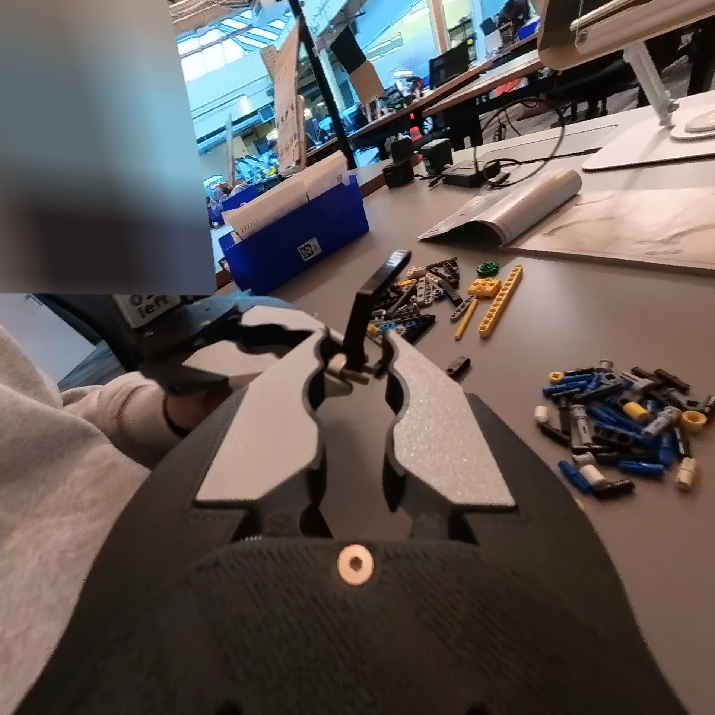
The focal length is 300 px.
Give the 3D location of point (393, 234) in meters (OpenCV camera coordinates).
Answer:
(0.064, -0.223, 0.543)

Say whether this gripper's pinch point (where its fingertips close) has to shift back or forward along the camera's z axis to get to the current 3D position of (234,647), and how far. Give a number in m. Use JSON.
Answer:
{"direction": "back", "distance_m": 0.111}

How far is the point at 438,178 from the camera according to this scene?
646 mm

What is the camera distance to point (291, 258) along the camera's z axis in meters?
0.568

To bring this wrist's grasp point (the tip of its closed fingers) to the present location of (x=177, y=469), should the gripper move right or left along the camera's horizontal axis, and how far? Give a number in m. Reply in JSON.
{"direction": "left", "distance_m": 0.042}

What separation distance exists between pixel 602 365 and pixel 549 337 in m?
0.046

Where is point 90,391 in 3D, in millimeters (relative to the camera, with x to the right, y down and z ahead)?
(-273, 35, 306)

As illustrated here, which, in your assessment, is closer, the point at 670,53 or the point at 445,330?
the point at 445,330

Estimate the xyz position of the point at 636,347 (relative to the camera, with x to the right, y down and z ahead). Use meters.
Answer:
(0.179, -0.006, 0.192)

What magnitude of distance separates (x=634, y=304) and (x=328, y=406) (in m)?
0.248

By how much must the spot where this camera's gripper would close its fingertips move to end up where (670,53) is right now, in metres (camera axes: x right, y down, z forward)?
(1.568, -1.505, 1.348)

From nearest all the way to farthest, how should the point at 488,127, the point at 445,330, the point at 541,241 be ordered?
the point at 445,330 < the point at 541,241 < the point at 488,127

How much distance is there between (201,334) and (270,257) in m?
0.392

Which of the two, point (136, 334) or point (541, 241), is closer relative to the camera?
point (136, 334)

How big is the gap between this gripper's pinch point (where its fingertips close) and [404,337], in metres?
0.143

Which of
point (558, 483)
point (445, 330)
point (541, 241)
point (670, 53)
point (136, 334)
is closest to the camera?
point (558, 483)

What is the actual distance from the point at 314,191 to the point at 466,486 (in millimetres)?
573

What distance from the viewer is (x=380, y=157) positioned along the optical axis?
3233mm

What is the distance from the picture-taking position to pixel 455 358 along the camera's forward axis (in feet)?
0.827

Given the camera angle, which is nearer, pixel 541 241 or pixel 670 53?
pixel 541 241

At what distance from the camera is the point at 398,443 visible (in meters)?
0.076

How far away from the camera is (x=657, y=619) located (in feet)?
0.364

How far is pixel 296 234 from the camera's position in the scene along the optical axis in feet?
1.801

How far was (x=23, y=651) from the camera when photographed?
119 millimetres

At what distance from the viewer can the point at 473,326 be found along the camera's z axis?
0.894 feet

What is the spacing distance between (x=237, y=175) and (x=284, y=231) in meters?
5.214

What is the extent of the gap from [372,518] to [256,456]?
5.33 inches
